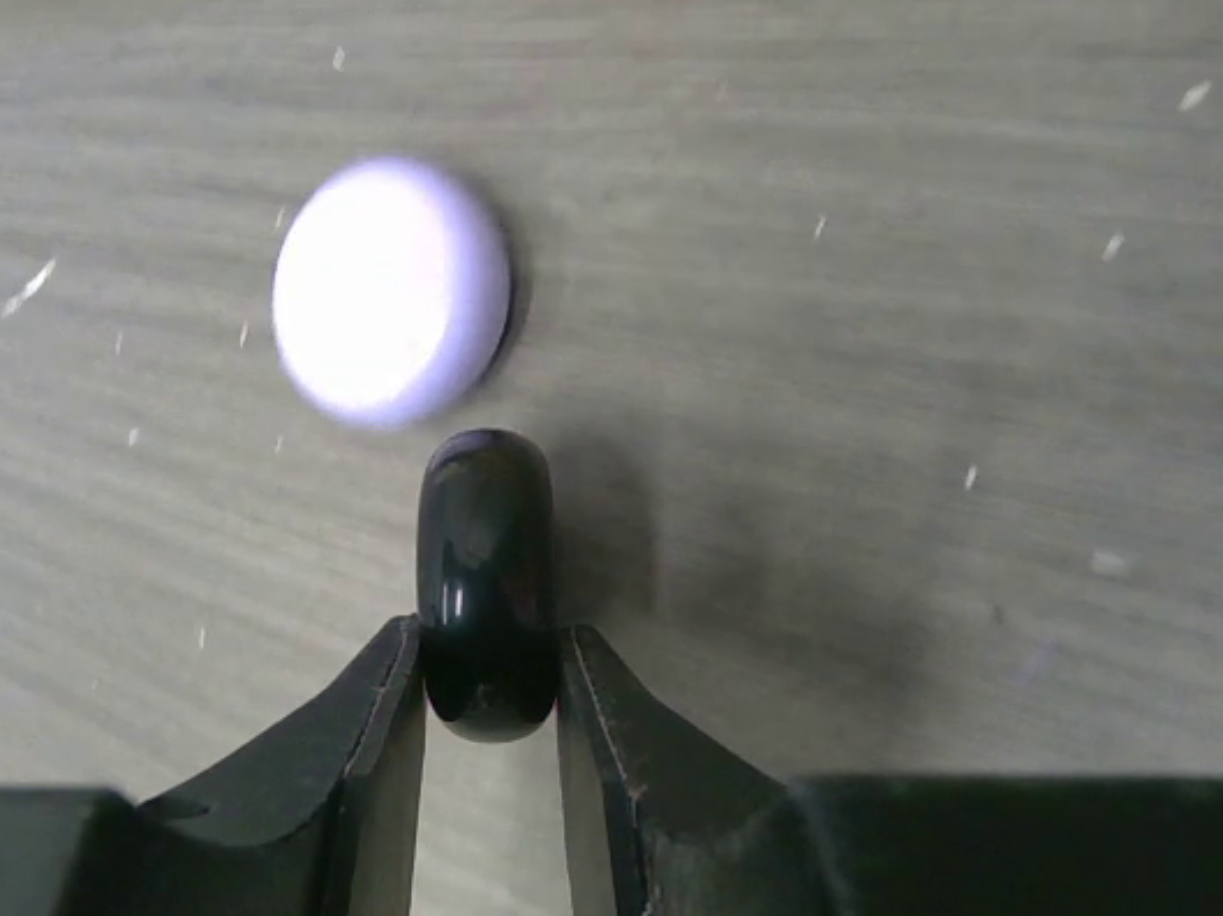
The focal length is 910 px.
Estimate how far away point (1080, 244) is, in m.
0.13
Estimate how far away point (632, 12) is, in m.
0.16
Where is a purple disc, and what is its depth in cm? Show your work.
Pixel: (391, 281)
Endpoints: (359, 422), (423, 166)
Apparent size = √((423 − 359)² + (422 − 166)²) = 264 px
Actual size ≈ 4.7 cm
Distance from the camera = focal length × actual size ÷ apparent size = 910 × 4.7 ÷ 264 = 16.2 cm
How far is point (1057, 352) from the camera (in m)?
0.13
